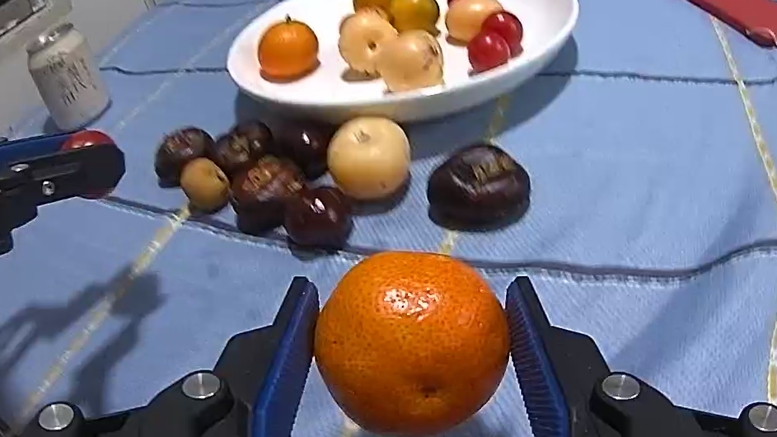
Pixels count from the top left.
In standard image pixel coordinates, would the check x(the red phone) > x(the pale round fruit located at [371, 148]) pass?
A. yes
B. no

A. yes

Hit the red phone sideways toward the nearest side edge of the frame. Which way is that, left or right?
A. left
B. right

B. right

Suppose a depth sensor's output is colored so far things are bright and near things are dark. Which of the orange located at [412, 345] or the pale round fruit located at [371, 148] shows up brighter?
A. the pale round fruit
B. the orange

A. the pale round fruit

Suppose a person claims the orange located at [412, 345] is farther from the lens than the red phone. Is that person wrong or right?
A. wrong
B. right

A. wrong

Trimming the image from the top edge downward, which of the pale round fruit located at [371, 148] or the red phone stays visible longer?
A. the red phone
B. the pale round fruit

B. the pale round fruit

